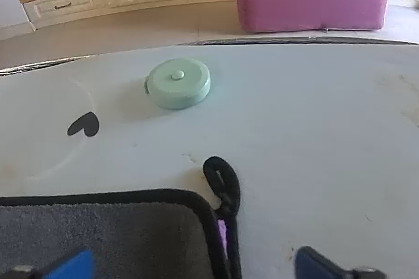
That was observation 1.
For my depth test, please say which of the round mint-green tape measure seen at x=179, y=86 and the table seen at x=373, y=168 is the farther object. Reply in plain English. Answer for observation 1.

My answer is the round mint-green tape measure.

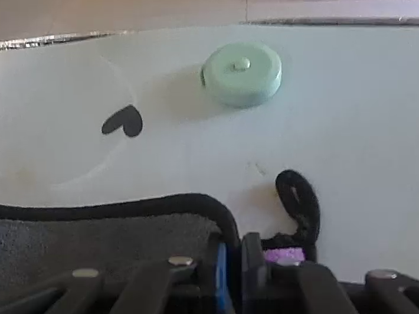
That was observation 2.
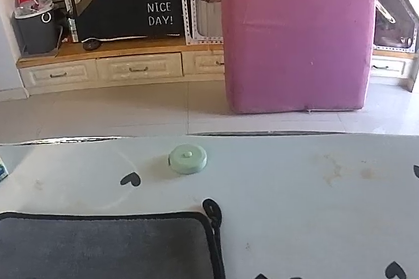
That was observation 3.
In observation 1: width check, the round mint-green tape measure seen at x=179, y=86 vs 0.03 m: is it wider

Yes

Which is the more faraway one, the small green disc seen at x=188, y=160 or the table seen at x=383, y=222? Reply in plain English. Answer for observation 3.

The small green disc, it's more distant.

